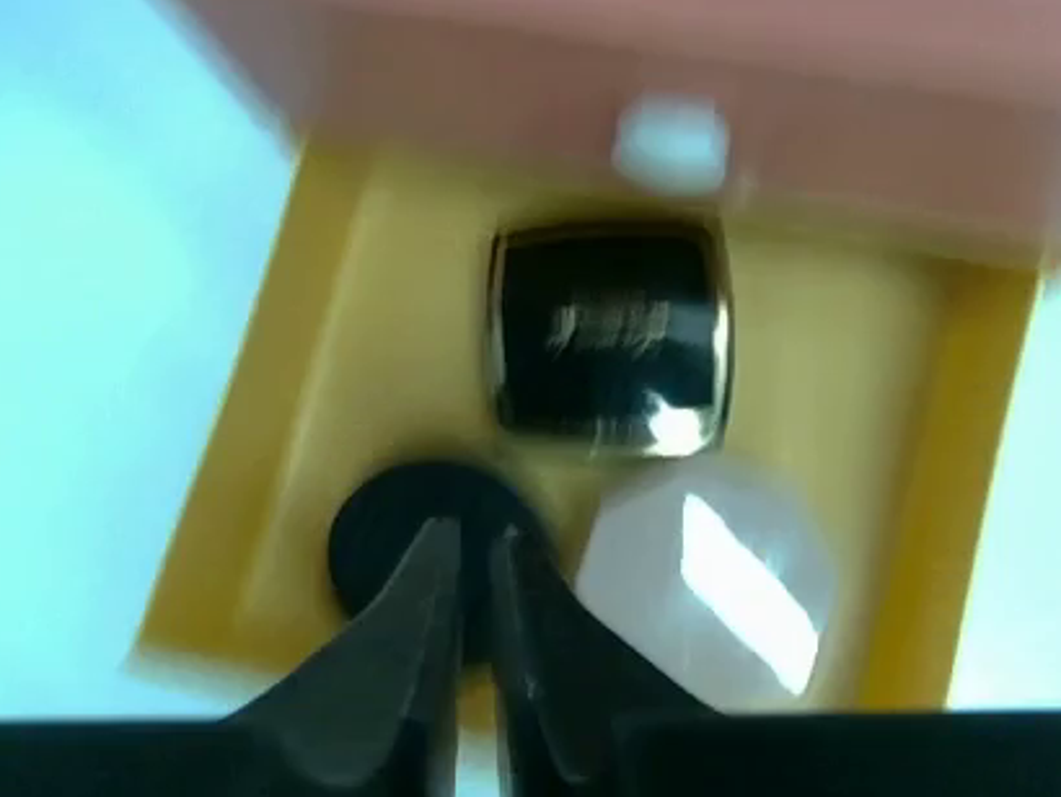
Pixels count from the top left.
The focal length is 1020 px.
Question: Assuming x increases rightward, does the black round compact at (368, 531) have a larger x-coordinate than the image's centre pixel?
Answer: No.

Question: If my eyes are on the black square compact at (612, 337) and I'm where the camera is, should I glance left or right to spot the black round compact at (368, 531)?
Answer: Left.

